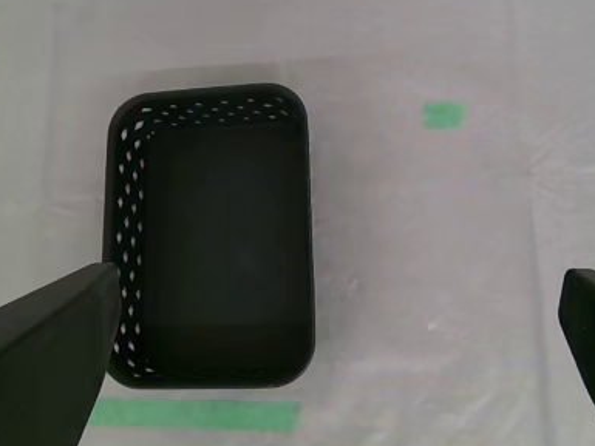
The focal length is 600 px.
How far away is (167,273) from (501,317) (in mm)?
233

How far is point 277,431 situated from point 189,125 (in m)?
0.227

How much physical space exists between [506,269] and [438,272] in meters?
0.045

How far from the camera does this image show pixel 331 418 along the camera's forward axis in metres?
0.410

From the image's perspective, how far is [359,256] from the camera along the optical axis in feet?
1.392

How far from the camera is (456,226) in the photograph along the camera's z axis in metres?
0.418

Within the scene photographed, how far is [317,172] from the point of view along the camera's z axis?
43.7 centimetres

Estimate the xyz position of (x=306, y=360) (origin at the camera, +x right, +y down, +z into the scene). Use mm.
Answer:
(5, 81, 364)

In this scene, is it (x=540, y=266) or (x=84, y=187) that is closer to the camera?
(x=540, y=266)

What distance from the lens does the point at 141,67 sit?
469mm

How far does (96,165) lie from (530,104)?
0.325 m

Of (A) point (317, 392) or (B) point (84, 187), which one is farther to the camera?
(B) point (84, 187)

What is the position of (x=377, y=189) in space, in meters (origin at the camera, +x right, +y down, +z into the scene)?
(0.057, -0.025, 0.430)

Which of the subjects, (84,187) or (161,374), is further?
(84,187)

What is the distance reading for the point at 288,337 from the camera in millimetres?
419

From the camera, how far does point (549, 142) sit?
16.42 inches

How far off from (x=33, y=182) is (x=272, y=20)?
0.742ft

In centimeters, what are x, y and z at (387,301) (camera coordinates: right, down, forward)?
(6.1, 5.3, 41.7)

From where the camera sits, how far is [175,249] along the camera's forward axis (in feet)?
1.446

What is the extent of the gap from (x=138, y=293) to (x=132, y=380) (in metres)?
0.072

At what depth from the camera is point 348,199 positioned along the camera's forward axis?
431mm
